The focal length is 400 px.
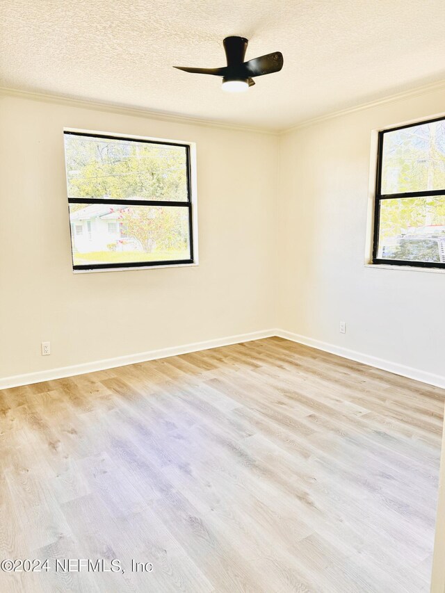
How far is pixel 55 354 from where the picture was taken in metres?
3.78

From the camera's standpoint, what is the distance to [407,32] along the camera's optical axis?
2.41 meters

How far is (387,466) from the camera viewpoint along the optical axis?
2.33m

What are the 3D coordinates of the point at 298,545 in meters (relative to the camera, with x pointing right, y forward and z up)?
(0.33, 1.75, -1.09)

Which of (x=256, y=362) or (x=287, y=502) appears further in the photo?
(x=256, y=362)

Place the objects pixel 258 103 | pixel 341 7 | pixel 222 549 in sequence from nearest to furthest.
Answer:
pixel 222 549 → pixel 341 7 → pixel 258 103

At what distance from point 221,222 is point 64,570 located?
3.65 m

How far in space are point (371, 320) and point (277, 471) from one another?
226 cm

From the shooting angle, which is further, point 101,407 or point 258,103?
point 258,103

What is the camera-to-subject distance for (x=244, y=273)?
493 cm

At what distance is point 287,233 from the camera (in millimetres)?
4988

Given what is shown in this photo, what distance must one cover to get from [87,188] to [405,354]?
3.39 m

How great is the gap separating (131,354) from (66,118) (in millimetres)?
2337

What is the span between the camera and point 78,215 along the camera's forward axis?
3812 mm

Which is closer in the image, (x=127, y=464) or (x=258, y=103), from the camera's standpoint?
(x=127, y=464)

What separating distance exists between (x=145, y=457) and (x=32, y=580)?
0.93 metres

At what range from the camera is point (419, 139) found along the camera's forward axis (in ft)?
11.6

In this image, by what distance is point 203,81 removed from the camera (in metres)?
3.14

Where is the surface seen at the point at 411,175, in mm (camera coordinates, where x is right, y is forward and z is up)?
(1710, 3617, 1092)

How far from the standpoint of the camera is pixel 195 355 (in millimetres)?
4469

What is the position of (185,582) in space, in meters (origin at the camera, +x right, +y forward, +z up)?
(-0.14, 1.57, -1.12)

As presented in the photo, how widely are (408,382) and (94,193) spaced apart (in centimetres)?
340

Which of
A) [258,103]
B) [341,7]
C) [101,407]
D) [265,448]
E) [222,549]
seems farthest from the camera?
[258,103]
